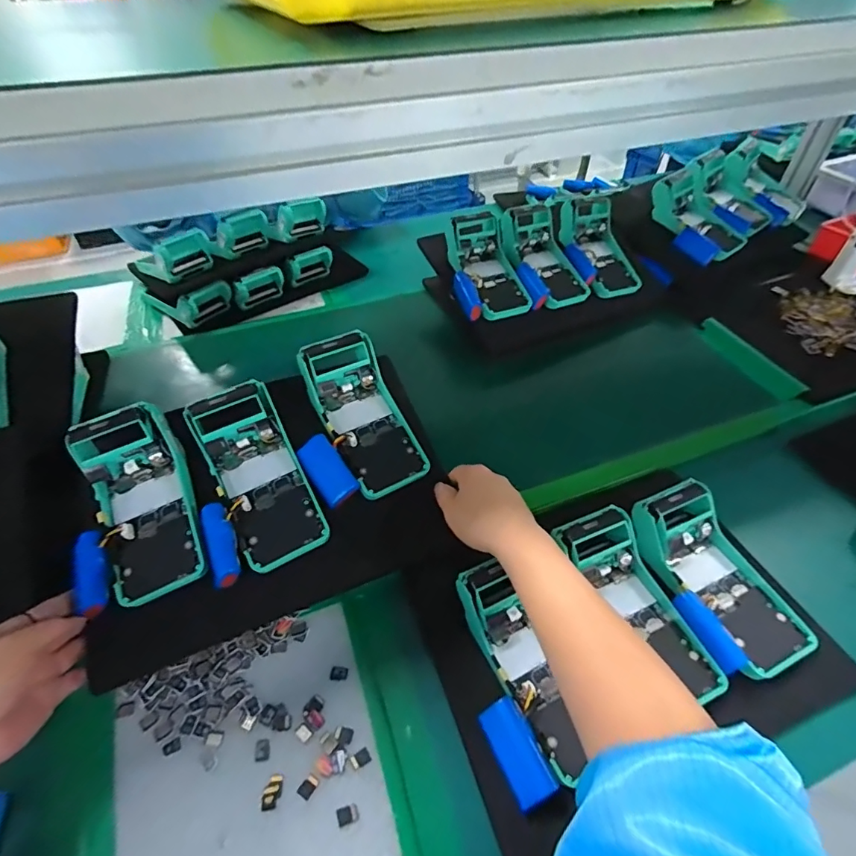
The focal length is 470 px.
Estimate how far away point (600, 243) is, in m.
0.729
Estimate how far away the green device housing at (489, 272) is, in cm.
69.7
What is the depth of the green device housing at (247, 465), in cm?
44.8
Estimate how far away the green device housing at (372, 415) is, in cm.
49.0
